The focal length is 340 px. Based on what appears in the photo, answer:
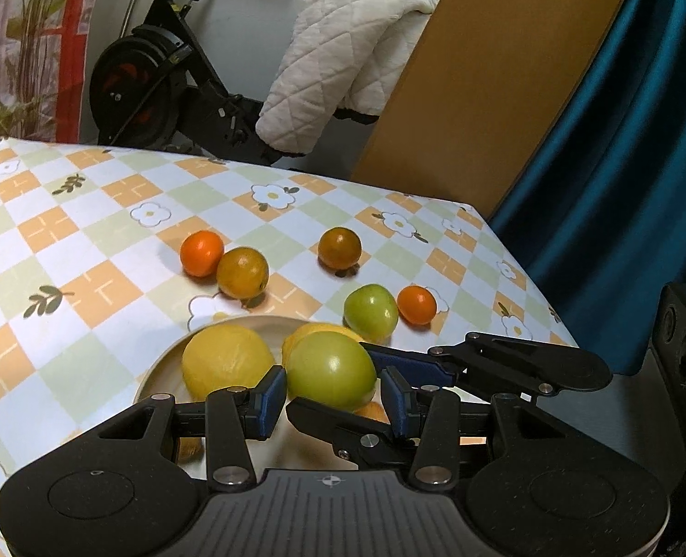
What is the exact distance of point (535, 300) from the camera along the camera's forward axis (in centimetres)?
50.1

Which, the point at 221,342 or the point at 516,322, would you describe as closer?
the point at 221,342

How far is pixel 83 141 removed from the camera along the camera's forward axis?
3.404 feet

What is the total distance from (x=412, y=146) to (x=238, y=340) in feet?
1.958

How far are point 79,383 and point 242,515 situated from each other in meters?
0.207

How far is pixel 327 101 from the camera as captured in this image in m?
0.732

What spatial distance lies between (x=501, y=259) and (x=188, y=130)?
1.065m

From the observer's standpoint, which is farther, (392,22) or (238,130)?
(238,130)

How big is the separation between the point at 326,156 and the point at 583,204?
0.931 metres

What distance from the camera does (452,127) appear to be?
0.612 metres

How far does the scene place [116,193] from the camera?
1.027 ft

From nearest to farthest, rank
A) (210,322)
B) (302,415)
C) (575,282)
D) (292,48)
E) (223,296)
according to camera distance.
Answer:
(302,415)
(210,322)
(223,296)
(575,282)
(292,48)

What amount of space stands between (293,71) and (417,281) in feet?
1.981

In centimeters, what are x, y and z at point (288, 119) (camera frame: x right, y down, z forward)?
(-12.7, -37.8, 75.1)

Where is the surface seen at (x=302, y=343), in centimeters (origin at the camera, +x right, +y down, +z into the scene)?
(-1.9, 3.1, 16.3)

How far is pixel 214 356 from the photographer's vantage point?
17.3 centimetres

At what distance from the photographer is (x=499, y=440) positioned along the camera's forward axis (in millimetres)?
72

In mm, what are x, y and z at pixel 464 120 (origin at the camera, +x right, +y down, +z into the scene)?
(240, -312, 597)

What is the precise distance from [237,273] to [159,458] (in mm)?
210

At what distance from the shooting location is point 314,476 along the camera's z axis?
0.196 feet

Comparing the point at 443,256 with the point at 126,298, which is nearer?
the point at 126,298

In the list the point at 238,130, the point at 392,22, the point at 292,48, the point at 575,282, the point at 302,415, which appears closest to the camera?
the point at 302,415

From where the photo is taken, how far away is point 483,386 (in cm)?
15.6
